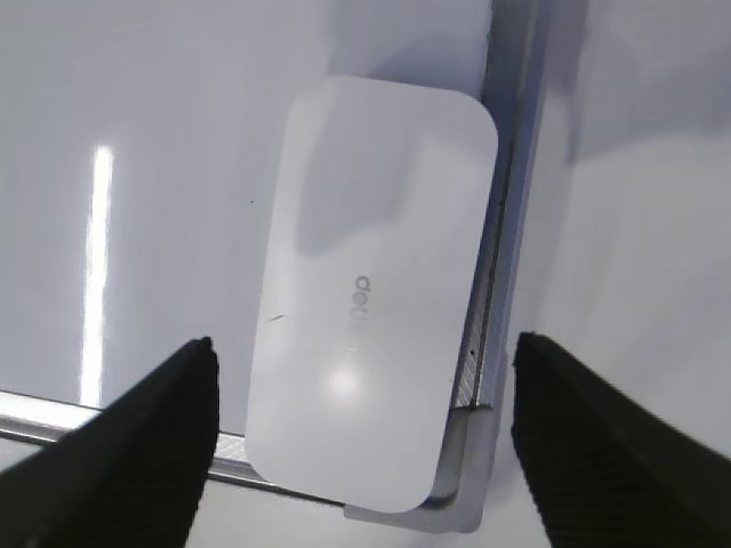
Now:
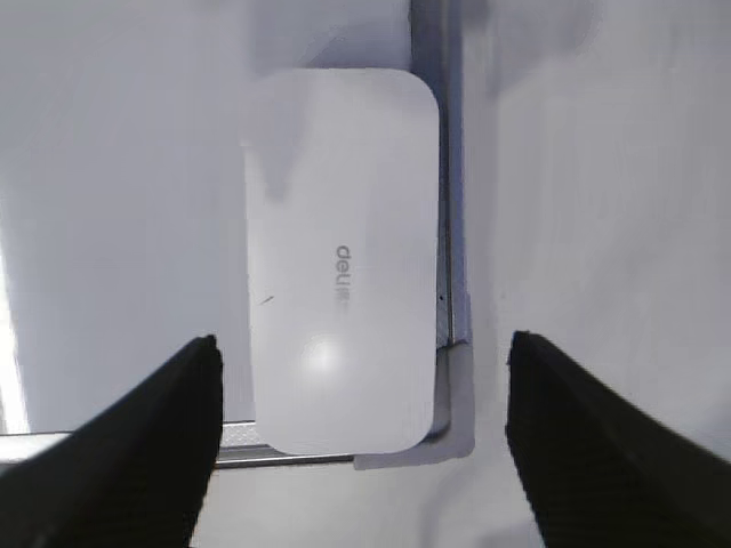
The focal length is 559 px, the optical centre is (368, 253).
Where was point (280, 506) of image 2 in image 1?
[264, 533]
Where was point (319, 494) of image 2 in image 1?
[306, 532]
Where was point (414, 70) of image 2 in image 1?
[483, 95]
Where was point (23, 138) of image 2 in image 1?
[81, 108]
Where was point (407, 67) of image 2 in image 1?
[475, 92]
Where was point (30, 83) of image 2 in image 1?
[96, 55]
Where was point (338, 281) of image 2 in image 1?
[353, 314]
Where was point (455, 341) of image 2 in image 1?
[478, 404]
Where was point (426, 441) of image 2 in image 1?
[426, 506]
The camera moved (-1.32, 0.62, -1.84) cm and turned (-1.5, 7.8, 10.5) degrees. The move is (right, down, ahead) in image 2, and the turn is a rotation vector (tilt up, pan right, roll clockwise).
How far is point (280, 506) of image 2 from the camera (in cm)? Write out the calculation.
Same point in image 1: (264, 533)
Lens distortion: small
Without the rotation = (264, 533) rotated by (1.5, -7.8, -10.5) degrees = (238, 544)
Disparity in x = 238 − 280 = -42 px
Pixels from centre = 238 − 368 = -130 px
Depth = (focal length × move right − pixels from centre × move ahead) / disparity = (559 × (-1.32) − (-130) × (-1.84)) / (-42) = (-737.88 − 239.2) / (-42) = -977.08 / (-42) = 23.3 cm
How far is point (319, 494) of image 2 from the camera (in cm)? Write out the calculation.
Same point in image 1: (306, 532)
Lens distortion: small
Without the rotation = (306, 532) rotated by (1.5, -7.8, -10.5) degrees = (281, 532)
Disparity in x = 281 − 319 = -38 px
Pixels from centre = 281 − 368 = -87 px
Depth = (focal length × move right − pixels from centre × move ahead) / disparity = (559 × (-1.32) − (-87) × (-1.84)) / (-38) = (-737.88 − 160.08) / (-38) = -897.96 / (-38) = 23.6 cm
